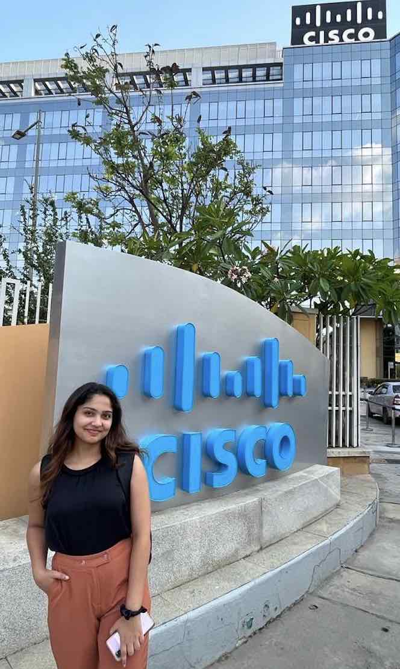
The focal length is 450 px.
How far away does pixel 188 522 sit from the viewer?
3264 mm

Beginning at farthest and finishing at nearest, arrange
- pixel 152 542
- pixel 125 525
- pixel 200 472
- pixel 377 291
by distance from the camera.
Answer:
pixel 377 291, pixel 200 472, pixel 152 542, pixel 125 525

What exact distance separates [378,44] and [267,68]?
13.9m

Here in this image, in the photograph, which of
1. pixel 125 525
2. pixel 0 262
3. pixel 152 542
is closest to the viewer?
pixel 125 525

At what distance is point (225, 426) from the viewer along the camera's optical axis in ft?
13.4

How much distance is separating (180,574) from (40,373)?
5.87 feet

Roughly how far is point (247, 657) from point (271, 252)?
5.69m

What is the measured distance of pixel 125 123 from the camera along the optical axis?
988cm

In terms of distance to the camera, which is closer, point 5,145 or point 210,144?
point 210,144

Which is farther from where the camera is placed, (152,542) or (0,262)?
(0,262)

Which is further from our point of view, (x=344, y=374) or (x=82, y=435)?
(x=344, y=374)

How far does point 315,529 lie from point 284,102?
61.4 meters

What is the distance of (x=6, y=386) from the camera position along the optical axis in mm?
3318

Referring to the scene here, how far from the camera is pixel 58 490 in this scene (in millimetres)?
1753

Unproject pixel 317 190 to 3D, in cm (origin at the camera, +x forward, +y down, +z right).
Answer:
(5391, -1705, 1398)

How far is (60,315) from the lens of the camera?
2930 millimetres

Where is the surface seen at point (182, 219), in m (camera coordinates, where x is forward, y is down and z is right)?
(10.38, -2.62, -0.39)

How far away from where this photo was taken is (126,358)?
10.8ft

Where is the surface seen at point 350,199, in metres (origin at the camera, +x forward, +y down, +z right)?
(53.09, -15.74, 17.57)

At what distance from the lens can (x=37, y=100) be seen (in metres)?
61.0

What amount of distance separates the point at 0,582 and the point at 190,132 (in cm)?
5504

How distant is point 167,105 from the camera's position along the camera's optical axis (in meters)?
47.1

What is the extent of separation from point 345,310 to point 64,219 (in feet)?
32.1
